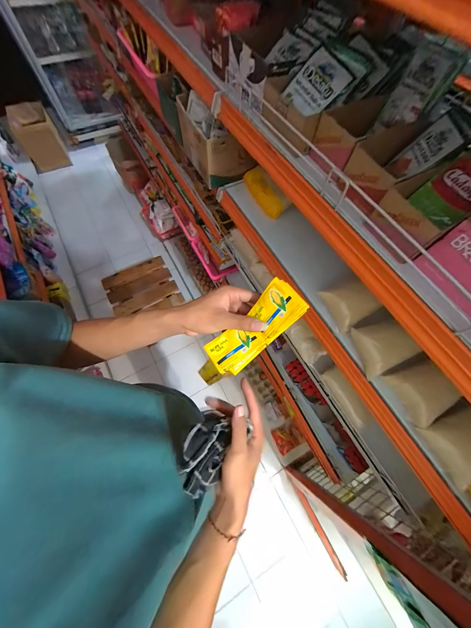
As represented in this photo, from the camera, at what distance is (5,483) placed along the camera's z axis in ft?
0.553

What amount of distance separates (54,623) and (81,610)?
0.021m

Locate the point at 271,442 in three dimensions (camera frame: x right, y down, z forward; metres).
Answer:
(0.192, 0.687, 1.211)

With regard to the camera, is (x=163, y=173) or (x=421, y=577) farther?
(x=163, y=173)

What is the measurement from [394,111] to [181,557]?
0.668 meters

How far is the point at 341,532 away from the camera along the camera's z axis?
929 mm

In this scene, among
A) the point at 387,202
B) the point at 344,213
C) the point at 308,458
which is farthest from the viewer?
the point at 308,458

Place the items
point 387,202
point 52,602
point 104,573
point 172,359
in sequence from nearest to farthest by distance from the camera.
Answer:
1. point 52,602
2. point 104,573
3. point 387,202
4. point 172,359

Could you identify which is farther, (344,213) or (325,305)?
(325,305)

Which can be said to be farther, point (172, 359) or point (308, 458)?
point (172, 359)

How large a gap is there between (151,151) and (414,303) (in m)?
1.427

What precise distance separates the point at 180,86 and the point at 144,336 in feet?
2.222

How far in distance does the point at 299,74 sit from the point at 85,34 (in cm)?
217.0

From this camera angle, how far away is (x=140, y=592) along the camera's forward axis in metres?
0.206

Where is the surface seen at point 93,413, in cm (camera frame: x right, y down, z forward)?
(-16.3, 11.3, 25.9)

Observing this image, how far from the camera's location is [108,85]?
1.456 m

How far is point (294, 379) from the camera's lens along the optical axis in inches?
32.16

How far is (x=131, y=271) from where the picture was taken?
130.9cm

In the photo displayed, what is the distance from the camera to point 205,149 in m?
0.536

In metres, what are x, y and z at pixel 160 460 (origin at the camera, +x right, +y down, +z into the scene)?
(-0.102, 0.200, 0.309)

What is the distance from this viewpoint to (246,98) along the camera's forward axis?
1.270 feet

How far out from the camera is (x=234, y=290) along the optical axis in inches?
13.28

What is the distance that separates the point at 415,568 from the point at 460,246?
553 millimetres
